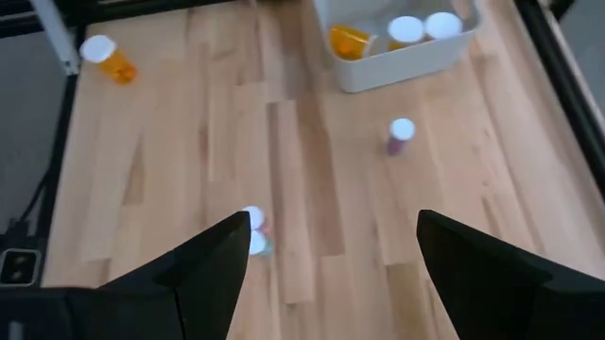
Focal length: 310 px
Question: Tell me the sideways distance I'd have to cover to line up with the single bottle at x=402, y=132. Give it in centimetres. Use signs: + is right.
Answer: 9.8

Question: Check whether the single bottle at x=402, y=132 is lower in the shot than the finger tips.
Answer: no

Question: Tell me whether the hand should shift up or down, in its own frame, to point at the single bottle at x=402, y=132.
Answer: down

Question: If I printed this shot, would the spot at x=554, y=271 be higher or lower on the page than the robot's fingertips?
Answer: lower

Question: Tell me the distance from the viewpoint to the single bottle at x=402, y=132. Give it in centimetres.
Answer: 35.8

